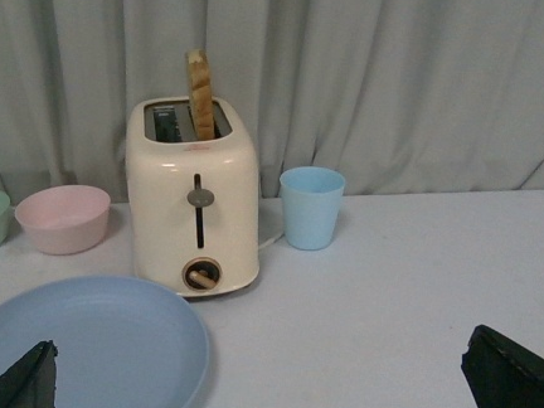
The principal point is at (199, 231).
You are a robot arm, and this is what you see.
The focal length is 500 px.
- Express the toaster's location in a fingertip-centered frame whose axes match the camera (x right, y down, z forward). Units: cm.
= (-1.2, -5.7, 35.2)
